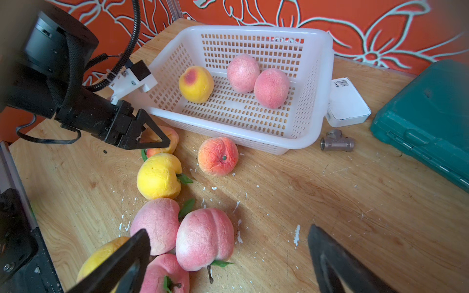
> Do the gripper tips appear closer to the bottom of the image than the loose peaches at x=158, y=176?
yes
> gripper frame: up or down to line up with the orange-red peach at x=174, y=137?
down
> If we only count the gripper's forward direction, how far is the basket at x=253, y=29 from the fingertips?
37.4 centimetres
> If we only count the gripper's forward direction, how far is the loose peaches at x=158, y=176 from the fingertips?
15.5 centimetres
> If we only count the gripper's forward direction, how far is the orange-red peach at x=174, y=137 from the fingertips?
25.6 centimetres
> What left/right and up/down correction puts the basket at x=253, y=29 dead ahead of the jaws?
right by 5.0 centimetres; up by 13.6 centimetres
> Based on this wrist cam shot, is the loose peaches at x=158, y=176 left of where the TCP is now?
yes
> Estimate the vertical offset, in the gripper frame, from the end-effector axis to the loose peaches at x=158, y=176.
down by 7.8 centimetres
